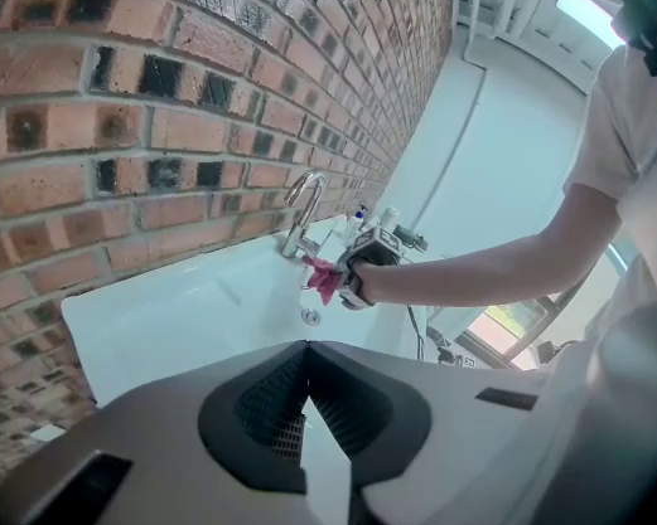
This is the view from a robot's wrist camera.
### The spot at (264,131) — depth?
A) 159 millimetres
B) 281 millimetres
B

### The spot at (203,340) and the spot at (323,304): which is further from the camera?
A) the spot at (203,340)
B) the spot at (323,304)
B

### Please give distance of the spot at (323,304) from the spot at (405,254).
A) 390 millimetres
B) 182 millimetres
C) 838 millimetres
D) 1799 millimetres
C

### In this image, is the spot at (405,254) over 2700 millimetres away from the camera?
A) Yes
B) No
B

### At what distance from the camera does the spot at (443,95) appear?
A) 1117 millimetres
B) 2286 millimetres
A

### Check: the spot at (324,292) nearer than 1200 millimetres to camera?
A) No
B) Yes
B

